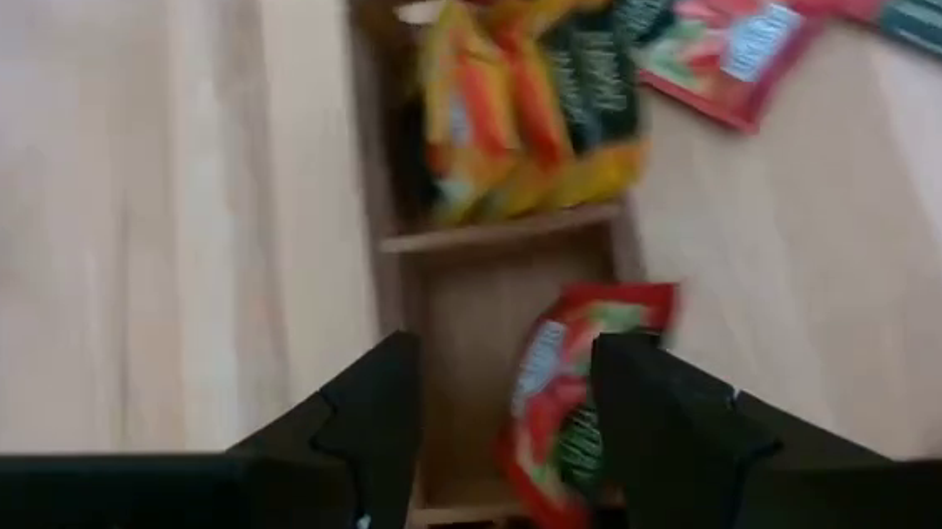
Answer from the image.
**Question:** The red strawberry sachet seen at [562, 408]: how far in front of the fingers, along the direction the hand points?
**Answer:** Roughly 0.9 inches

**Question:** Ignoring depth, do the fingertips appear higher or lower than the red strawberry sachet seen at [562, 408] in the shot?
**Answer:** Higher

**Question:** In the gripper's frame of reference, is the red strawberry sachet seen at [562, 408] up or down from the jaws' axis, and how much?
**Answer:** 1.3 inches down

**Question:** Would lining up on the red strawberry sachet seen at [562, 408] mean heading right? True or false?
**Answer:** True

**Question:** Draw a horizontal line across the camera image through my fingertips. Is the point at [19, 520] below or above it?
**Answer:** Below

